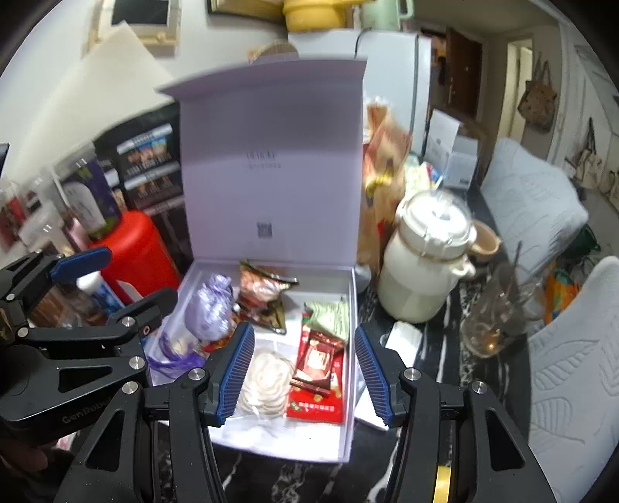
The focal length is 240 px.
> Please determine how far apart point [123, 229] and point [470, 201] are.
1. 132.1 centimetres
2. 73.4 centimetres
2.
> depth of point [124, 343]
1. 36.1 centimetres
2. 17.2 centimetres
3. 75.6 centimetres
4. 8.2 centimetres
4.
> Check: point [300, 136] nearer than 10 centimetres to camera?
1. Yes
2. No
2.
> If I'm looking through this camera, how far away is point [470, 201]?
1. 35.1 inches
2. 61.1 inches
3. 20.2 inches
3.
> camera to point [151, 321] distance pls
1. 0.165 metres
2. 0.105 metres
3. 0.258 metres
2.
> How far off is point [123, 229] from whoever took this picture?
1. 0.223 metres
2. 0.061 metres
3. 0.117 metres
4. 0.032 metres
1.
